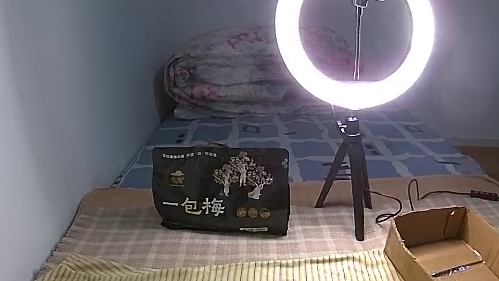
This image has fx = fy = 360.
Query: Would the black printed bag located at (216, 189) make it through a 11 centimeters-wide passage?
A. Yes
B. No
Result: B
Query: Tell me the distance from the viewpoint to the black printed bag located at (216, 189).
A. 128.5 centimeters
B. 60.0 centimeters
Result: B
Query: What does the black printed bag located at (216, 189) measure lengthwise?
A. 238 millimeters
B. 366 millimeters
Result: A
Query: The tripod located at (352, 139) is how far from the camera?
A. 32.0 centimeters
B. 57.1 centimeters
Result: B
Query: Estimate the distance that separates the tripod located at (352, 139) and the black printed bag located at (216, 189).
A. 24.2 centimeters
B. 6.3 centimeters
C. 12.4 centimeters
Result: A
